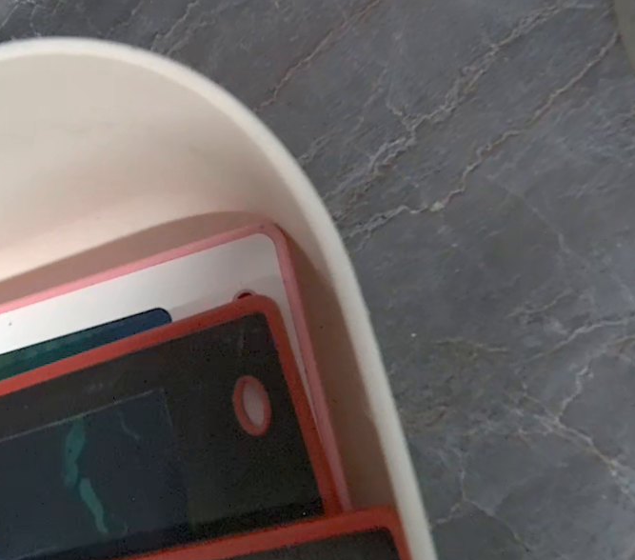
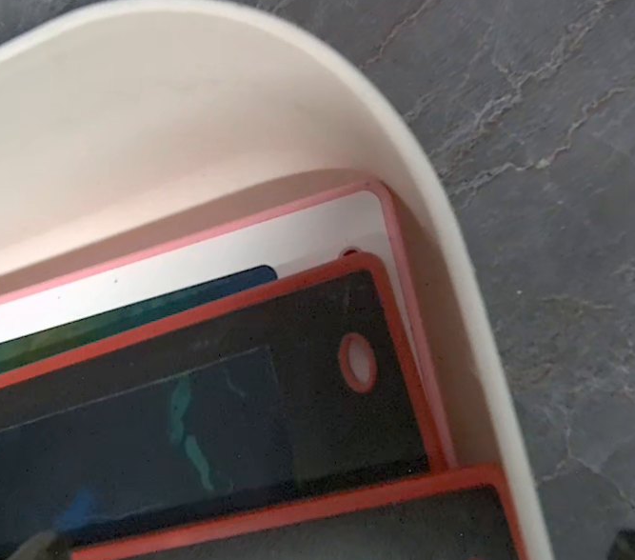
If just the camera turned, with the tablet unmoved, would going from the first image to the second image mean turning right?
No.
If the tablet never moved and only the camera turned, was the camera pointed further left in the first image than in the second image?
No.
